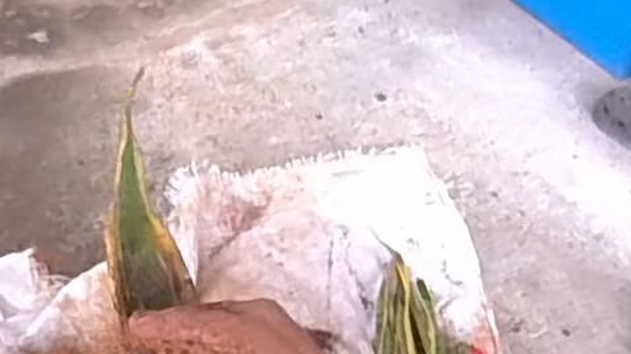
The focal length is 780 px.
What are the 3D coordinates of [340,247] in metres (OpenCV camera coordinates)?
(0.031, 0.092, 1.022)

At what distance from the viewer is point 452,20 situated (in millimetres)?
1411

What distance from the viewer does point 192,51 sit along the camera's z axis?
4.251ft

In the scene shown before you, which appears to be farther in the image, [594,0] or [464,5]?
[464,5]

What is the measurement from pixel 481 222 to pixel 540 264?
0.314 feet

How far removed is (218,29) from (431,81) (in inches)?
14.81

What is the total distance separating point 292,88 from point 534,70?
16.55 inches

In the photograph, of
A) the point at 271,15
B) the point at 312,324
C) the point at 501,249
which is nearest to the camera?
the point at 312,324

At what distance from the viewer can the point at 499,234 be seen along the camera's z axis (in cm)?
106.0

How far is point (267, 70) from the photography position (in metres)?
1.28

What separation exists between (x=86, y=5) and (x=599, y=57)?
894mm

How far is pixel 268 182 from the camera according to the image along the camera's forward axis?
3.596 ft

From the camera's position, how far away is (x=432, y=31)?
1386mm

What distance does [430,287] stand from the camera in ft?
3.22

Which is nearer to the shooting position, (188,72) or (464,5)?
(188,72)

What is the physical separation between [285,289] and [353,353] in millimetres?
121

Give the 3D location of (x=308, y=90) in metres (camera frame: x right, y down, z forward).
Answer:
(-0.013, -0.138, 1.245)

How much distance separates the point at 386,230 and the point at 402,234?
0.02 metres

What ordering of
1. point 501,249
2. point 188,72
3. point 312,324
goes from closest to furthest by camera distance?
point 312,324, point 501,249, point 188,72

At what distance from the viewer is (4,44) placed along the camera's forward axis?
49.43 inches

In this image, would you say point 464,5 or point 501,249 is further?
point 464,5

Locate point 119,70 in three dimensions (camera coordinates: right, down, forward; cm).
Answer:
(-31.4, -17.0, 123.5)

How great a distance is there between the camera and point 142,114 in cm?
117.8
